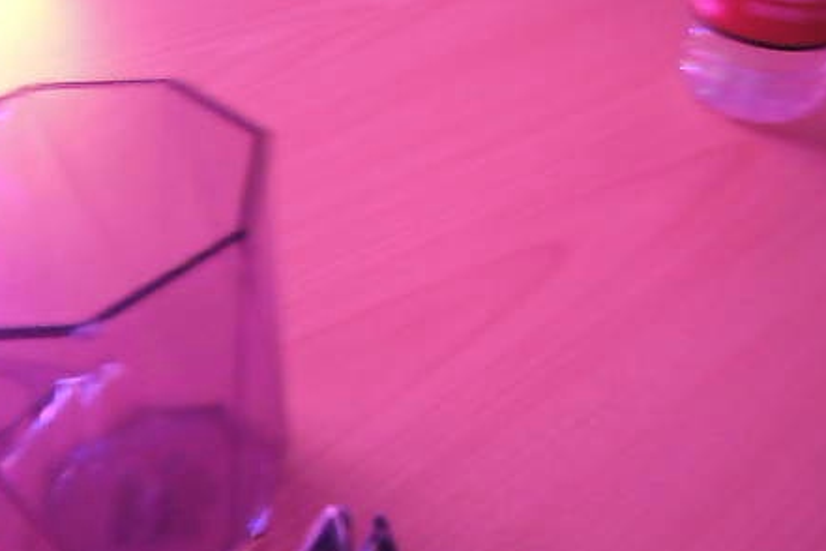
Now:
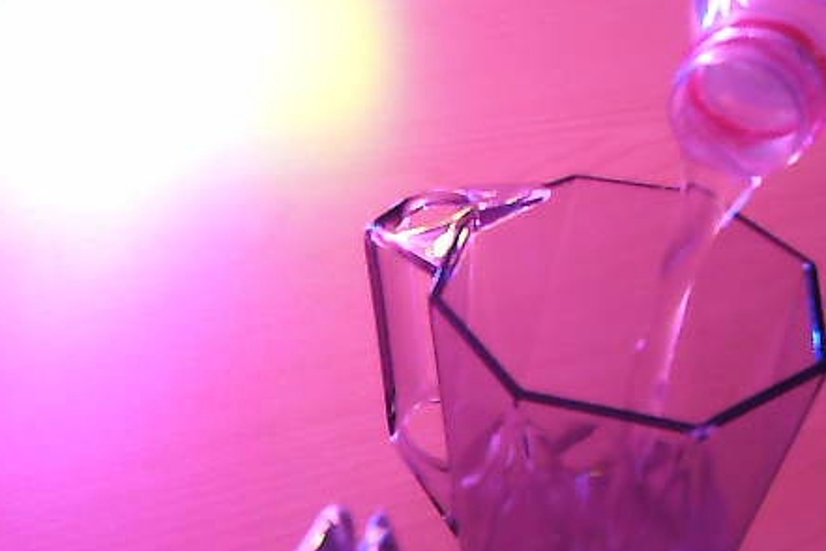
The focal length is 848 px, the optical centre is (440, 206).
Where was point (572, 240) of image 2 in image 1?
[50, 159]
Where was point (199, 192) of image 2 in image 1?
out of view
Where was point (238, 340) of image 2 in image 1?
out of view
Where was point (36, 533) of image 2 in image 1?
out of view
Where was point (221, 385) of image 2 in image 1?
out of view
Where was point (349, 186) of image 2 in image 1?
out of view
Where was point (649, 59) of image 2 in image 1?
out of view
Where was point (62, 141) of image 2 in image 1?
out of view
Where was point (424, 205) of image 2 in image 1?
out of view
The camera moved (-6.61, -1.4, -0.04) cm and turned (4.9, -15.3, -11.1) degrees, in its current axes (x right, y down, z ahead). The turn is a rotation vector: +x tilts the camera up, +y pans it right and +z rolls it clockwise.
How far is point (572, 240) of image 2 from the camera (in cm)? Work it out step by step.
Same point in image 1: (50, 159)
Lens distortion: small
Corrected for the turn = (50, 159) rotated by (-4.9, 15.3, 11.1) degrees = (307, 185)
Shift in x = 307 − 572 = -265 px
Pixels from centre = 307 − 440 = -133 px
Depth = (focal length × move right − pixels from centre × move ahead) / shift = (848 × (-6.61) − (-133) × (-0.04)) / (-265) = (-5605.28 − 5.32) / (-265) = -5610.6 / (-265) = 21.2 cm
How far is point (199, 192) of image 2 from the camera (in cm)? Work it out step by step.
Same point in image 1: out of view, so can't triangulate
Depth ≈ 39.1 cm
